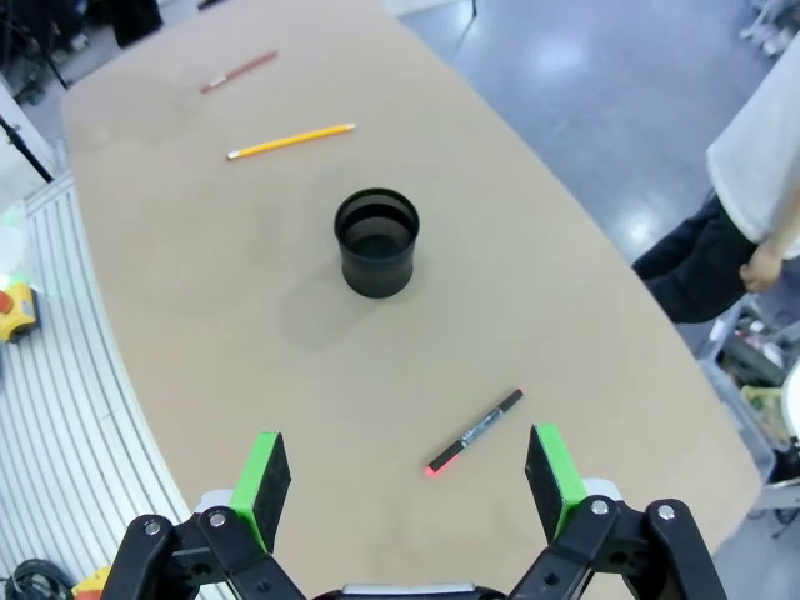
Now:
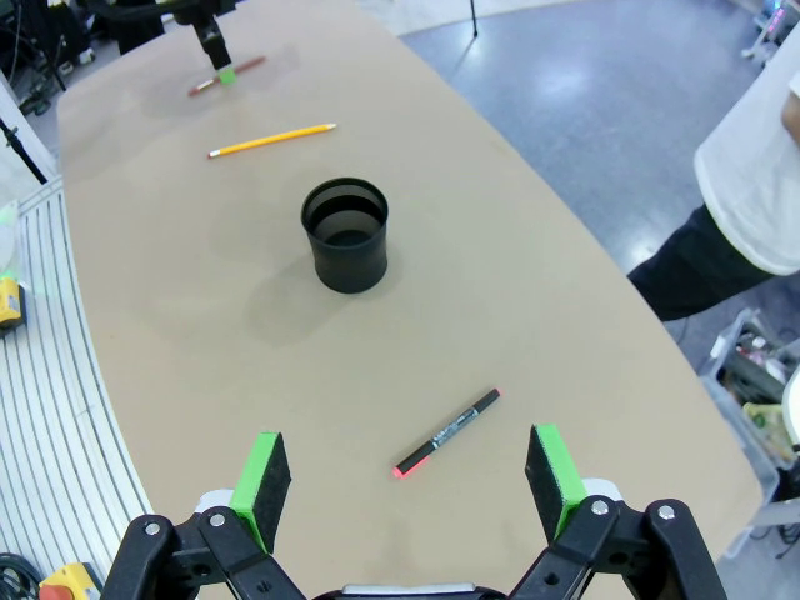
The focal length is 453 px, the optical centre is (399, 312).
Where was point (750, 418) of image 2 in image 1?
[748, 400]
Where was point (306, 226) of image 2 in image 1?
[338, 235]
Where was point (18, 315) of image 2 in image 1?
[32, 320]
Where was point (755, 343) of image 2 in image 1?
[753, 326]
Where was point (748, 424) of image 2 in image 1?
[745, 406]
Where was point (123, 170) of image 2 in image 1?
[137, 172]
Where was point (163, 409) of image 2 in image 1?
[197, 416]
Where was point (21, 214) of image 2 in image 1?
[29, 214]
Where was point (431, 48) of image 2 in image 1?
[431, 27]
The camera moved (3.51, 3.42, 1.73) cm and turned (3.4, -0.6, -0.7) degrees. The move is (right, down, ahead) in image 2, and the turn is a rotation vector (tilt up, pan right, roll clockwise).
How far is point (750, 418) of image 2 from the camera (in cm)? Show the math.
Match in image 1: (748, 400)
Lens distortion: too large to triangulate
Depth ≈ 122.0 cm
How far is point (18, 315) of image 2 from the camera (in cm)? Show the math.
Match in image 1: (32, 320)
Lens distortion: too large to triangulate
Depth ≈ 57.5 cm
